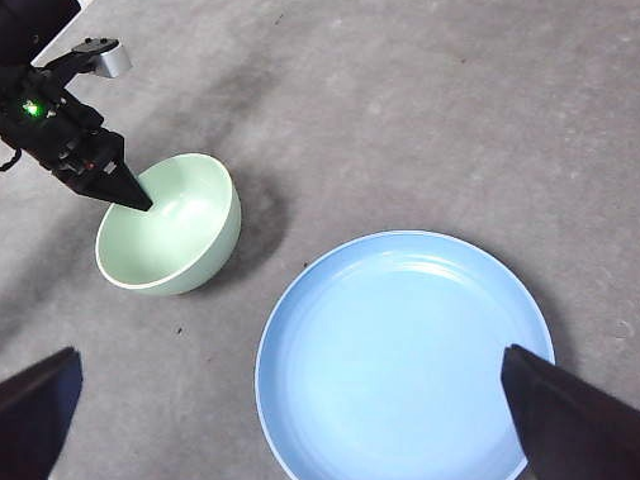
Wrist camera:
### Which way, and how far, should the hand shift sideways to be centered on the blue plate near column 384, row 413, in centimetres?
6.2 cm to the right.

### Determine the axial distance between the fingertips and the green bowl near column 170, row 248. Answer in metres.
~0.377 m.

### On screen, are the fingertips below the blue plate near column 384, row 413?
No.

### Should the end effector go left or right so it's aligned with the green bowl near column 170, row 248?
Left.

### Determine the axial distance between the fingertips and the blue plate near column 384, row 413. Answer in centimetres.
~21.0 cm.

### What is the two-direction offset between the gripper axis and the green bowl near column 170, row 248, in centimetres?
11.1 cm to the left; 13.5 cm down.

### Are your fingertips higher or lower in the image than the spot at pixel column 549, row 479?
Higher.

